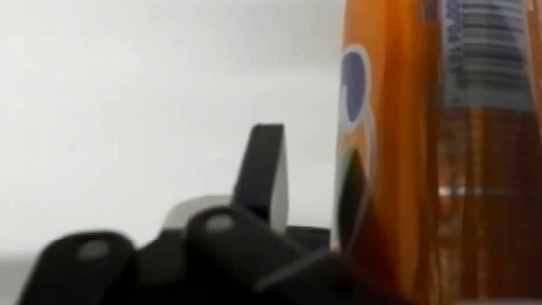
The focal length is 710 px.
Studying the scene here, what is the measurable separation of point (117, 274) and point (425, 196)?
0.059 metres

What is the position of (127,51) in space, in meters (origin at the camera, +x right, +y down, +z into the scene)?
(-0.043, -0.031, 0.217)

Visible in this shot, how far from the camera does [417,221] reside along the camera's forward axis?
0.439ft

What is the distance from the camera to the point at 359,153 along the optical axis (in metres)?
0.150

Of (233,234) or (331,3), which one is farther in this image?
(331,3)

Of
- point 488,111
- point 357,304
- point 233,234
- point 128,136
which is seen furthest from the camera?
point 128,136

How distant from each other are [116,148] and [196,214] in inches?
6.53

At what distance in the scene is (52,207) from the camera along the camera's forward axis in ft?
1.144

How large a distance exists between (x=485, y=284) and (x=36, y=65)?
0.160 m

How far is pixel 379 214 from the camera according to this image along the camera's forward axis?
0.141m

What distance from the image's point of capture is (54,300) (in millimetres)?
101

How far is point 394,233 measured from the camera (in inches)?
5.38

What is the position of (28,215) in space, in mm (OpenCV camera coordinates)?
(-114, 29, 360)

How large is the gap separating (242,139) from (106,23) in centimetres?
7.8

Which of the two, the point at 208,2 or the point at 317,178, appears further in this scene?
the point at 317,178

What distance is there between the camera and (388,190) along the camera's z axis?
14.0 centimetres

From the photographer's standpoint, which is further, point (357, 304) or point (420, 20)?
point (420, 20)

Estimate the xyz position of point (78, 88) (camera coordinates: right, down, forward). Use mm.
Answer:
(-62, -21, 240)

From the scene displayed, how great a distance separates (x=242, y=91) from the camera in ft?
0.760

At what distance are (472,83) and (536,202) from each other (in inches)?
1.03

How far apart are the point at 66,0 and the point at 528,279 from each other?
0.454ft

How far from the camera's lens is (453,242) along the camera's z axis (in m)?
0.129

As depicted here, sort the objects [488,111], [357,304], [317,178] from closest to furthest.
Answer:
1. [357,304]
2. [488,111]
3. [317,178]
